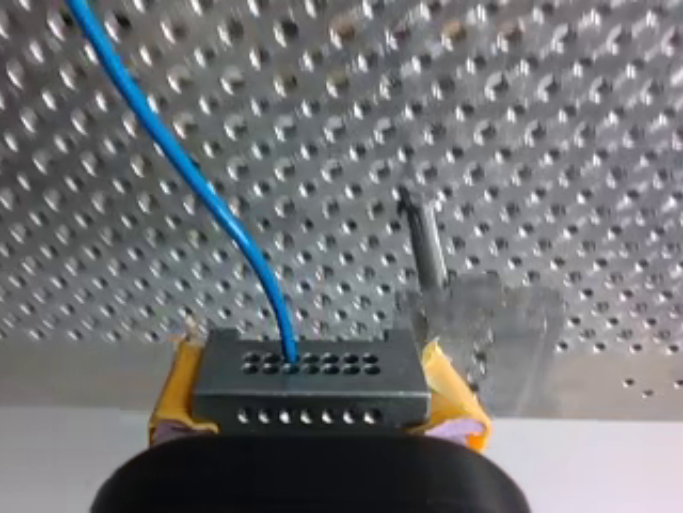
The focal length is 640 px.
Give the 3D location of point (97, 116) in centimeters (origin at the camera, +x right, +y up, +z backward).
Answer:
(-9.8, 5.6, -25.5)

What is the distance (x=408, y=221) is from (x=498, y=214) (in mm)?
42

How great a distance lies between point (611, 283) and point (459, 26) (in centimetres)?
15.9

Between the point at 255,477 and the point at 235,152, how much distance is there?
0.660 ft

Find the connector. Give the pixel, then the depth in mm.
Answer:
(312,375), 122 mm

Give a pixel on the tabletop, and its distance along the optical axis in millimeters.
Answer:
[7,246], 301 millimeters

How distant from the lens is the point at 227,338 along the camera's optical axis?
0.133 m

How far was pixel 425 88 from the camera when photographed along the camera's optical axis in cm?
25.4

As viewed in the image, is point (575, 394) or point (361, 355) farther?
point (575, 394)

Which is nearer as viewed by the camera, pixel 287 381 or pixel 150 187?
pixel 287 381

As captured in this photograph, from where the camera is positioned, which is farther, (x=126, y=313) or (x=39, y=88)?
(x=126, y=313)

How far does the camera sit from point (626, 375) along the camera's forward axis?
374 millimetres

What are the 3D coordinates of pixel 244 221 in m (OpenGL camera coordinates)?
(-0.045, 0.016, -0.293)

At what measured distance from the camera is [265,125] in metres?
0.261

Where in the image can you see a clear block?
(498, 321)

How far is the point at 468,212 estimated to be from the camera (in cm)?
29.6

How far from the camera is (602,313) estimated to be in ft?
1.115

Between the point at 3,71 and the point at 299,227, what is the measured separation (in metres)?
0.136

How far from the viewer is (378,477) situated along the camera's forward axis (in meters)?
0.085

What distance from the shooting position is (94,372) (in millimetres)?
362
